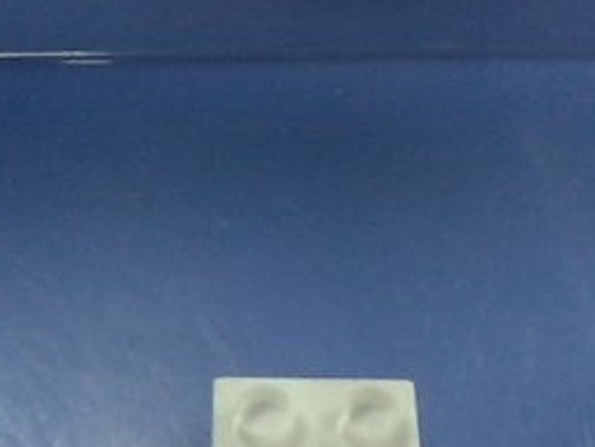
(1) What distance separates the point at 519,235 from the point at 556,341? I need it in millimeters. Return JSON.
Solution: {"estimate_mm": 24}
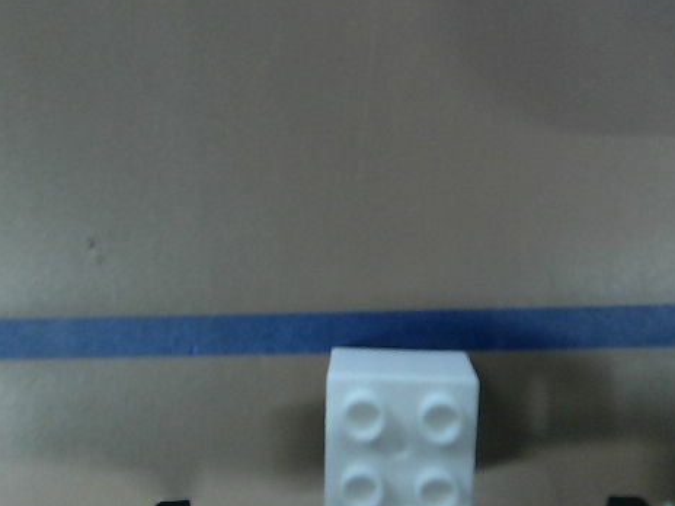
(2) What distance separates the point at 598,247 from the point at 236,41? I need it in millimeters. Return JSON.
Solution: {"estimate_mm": 96}
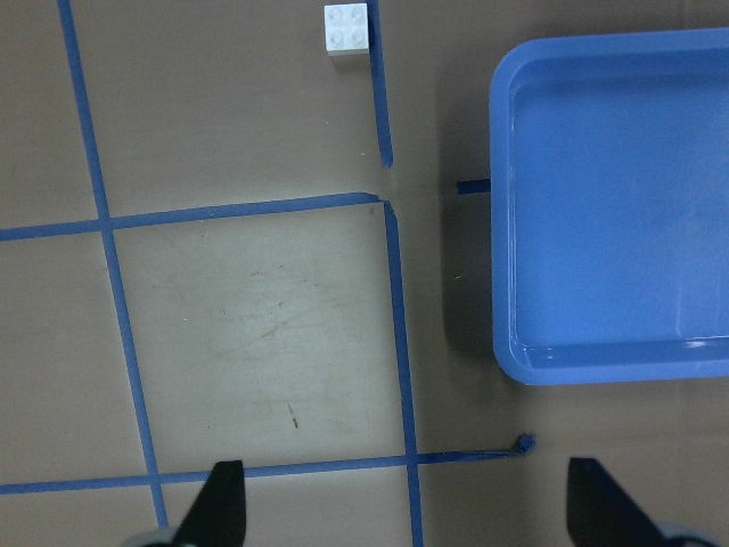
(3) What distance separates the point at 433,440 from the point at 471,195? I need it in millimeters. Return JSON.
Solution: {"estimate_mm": 221}
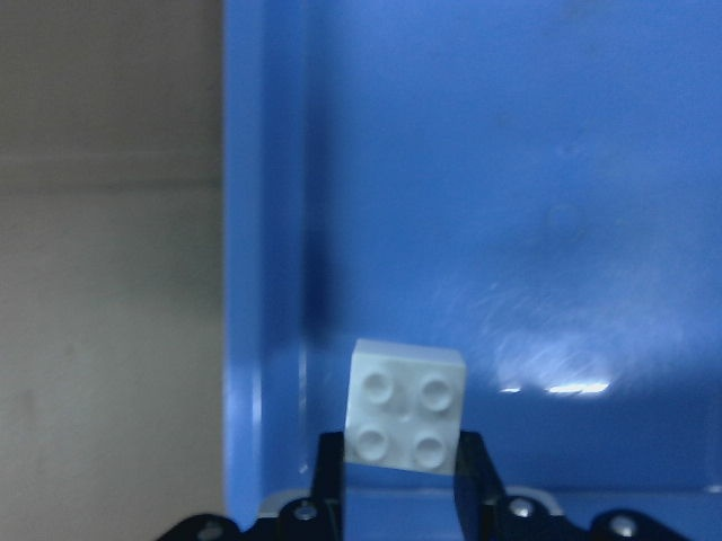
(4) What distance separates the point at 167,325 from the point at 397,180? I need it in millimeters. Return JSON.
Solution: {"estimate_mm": 112}
